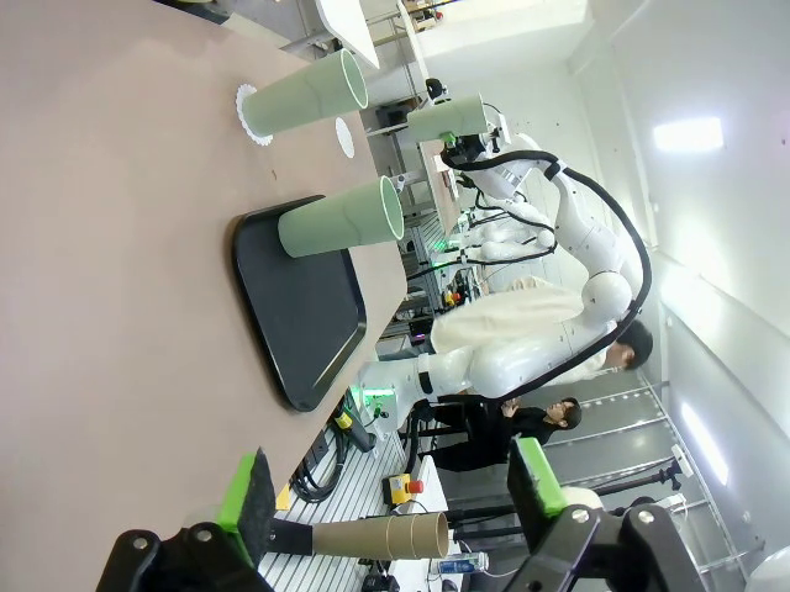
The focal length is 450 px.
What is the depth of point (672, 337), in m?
3.60
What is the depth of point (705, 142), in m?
2.40
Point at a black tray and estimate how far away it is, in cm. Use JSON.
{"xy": [303, 301], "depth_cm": 63.0}
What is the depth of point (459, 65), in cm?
404.9
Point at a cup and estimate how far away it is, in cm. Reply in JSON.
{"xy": [363, 215], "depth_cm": 54.9}
